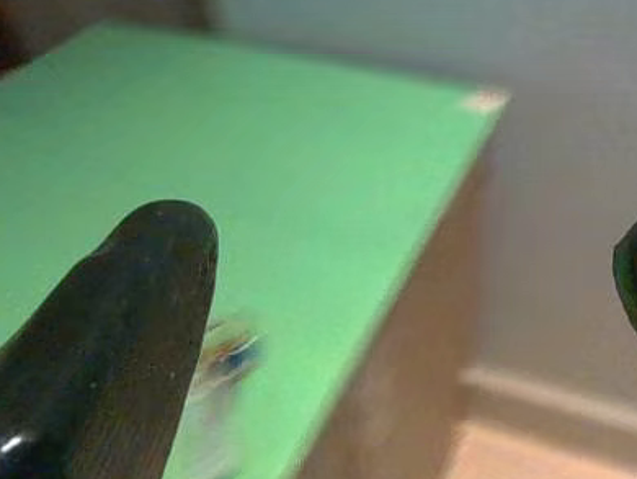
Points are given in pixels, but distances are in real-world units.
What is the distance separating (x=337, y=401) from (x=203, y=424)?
0.074 metres

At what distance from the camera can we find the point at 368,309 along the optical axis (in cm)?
41.1

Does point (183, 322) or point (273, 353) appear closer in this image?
point (183, 322)

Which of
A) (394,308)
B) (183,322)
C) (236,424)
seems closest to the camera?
(183,322)

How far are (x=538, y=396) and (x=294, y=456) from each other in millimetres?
583

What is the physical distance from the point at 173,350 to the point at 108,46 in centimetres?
78.5

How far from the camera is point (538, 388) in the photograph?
2.793 feet

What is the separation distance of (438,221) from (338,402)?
15.4 cm

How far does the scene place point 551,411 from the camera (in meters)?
0.850

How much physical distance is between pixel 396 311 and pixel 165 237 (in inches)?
14.24

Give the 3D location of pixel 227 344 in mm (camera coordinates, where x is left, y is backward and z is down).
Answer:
(53, -406, 62)

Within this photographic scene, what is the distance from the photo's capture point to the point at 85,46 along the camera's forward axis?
2.634 feet

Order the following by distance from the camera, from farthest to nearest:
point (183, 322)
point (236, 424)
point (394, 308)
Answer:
1. point (394, 308)
2. point (236, 424)
3. point (183, 322)

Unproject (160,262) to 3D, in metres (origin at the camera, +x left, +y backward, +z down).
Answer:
(0.019, -0.082, 0.003)

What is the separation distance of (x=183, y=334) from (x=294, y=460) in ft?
0.926

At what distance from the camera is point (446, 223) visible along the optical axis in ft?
1.628

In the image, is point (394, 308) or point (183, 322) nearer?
point (183, 322)

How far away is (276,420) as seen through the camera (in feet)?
1.211

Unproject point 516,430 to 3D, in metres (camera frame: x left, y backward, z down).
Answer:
(-0.271, -0.898, 0.260)

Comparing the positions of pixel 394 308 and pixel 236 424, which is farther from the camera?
pixel 394 308

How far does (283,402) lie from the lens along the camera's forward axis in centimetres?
37.5

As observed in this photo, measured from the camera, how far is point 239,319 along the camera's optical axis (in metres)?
0.421

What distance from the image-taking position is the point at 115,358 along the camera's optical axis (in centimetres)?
6.8
